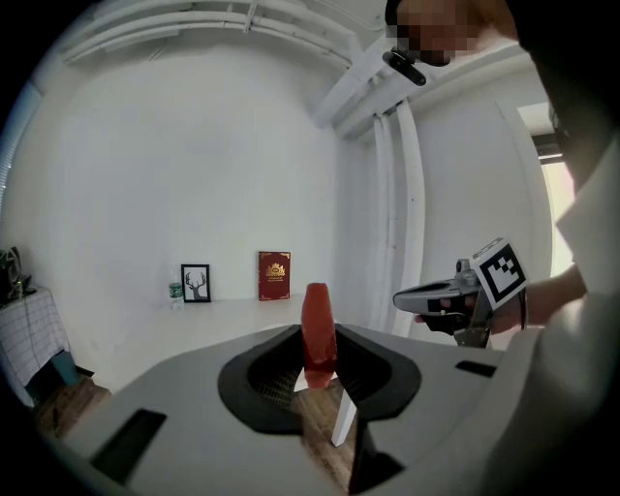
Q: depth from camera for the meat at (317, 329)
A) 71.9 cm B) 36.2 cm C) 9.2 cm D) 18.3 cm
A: C
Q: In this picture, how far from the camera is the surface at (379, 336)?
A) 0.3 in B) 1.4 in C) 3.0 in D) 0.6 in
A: C
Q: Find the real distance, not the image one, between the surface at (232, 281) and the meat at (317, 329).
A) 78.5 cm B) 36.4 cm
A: A
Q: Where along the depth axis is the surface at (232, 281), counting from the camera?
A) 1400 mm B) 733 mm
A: B
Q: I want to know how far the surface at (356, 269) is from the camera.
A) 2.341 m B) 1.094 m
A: B
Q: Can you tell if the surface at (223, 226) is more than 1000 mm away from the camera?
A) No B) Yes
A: A
